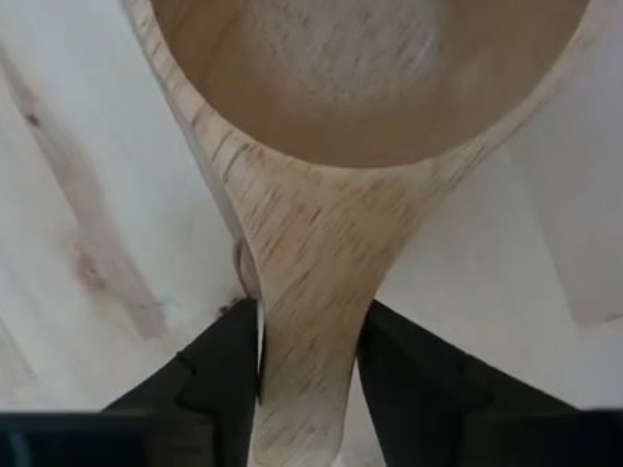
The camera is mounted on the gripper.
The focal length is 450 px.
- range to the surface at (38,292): 162 mm
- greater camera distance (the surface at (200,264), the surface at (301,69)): The surface at (200,264)
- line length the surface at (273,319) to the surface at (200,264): 79 mm
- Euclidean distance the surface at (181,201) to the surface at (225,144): 80 mm
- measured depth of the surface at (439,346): 80 mm
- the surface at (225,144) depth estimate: 84 mm
